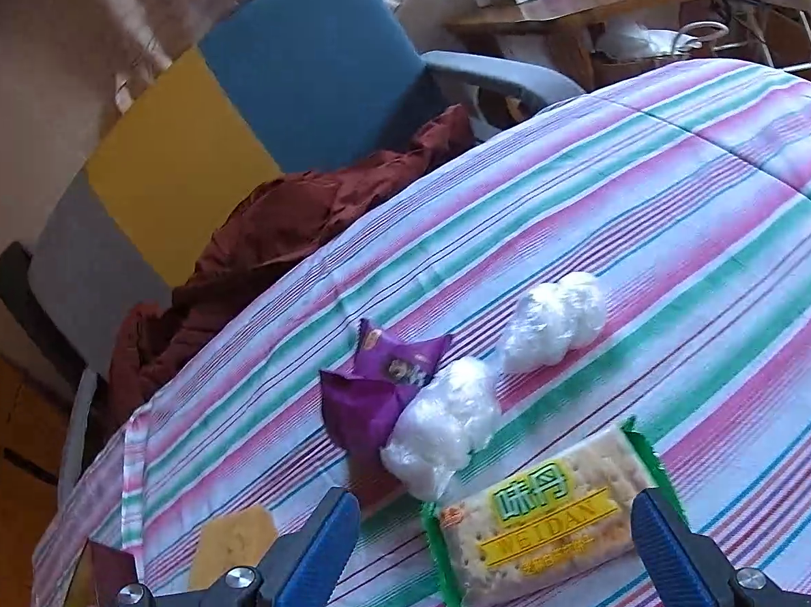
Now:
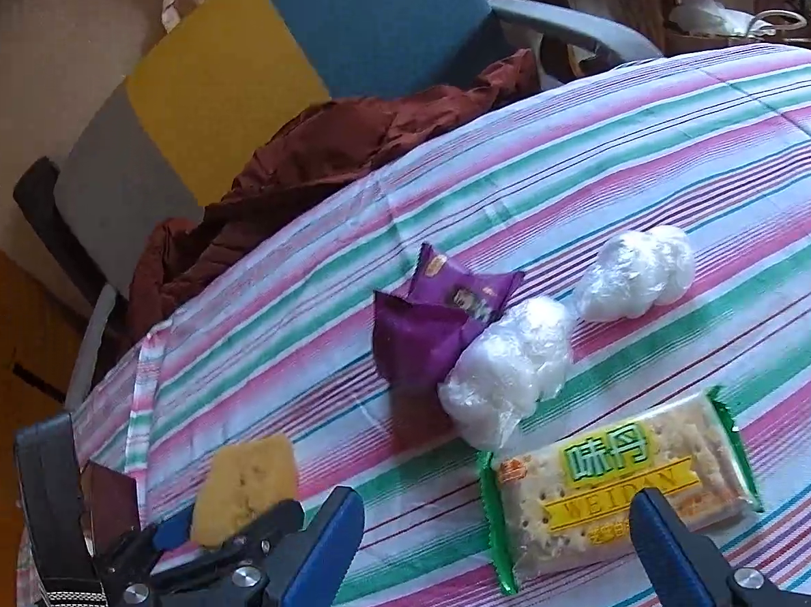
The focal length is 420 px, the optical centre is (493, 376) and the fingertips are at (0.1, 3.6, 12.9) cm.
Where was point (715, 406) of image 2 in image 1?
[629, 437]
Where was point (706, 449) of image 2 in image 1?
[622, 478]
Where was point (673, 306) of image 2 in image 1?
[591, 347]
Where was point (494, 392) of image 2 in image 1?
[426, 450]
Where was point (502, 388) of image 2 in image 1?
[432, 447]
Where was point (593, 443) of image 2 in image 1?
[517, 486]
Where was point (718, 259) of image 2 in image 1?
[633, 294]
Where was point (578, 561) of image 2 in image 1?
[518, 592]
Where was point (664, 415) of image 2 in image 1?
[579, 452]
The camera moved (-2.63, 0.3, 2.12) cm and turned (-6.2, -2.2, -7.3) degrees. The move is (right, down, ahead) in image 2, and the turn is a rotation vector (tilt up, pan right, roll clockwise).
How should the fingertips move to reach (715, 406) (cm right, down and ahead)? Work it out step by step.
Same point in image 1: (629, 437)
Lens distortion: too large to triangulate
Depth: about 15.1 cm
Right of the camera: about 8.8 cm
Down from the camera: about 1.2 cm
From the fingertips = (right, down, depth) - fingertips = (8.8, 1.2, 15.1) - (0.1, 3.6, 12.9) = (8.7, -2.4, 2.2) cm
Between the fingers? no
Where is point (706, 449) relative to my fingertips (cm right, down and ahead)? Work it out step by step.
Same point in image 1: (622, 478)
Lens distortion: too large to triangulate
Depth: about 14.4 cm
Right of the camera: about 8.1 cm
Down from the camera: about 2.8 cm
From the fingertips = (right, down, depth) - fingertips = (8.1, 2.8, 14.4) - (0.1, 3.6, 12.9) = (8.0, -0.8, 1.5) cm
Between the fingers? no
